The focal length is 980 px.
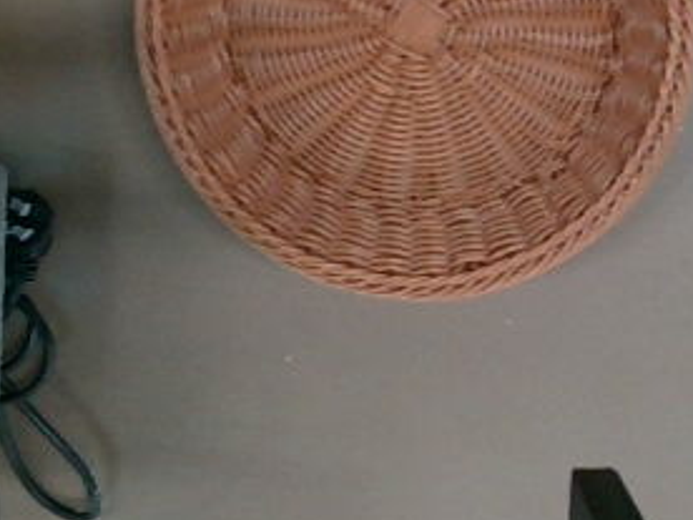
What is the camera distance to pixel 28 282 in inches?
25.16

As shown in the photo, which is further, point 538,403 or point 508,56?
point 538,403

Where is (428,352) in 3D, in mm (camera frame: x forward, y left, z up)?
(622, -52, -57)

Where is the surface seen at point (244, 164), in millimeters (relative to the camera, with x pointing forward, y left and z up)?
(558, 57, 55)

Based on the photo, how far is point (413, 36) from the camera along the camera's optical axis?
0.535 meters

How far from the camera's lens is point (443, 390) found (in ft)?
2.069

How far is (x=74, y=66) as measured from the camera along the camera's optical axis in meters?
0.582

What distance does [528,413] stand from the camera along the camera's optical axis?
2.062 ft

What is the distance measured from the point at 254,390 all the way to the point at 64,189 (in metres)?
0.174

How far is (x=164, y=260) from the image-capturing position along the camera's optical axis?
2.039 ft

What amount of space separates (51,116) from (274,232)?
0.161 meters

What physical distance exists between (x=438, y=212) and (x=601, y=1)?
0.153m

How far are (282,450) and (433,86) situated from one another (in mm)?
265

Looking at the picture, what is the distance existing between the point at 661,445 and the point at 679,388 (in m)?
0.042

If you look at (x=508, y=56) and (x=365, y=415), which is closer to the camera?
(x=508, y=56)

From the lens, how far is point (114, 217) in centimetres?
61.5

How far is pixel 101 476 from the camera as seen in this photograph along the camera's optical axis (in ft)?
2.247

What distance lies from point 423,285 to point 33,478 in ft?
1.038

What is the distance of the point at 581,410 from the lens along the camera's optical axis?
24.55 inches

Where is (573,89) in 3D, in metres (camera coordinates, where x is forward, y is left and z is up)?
(0.534, -0.128, 0.096)
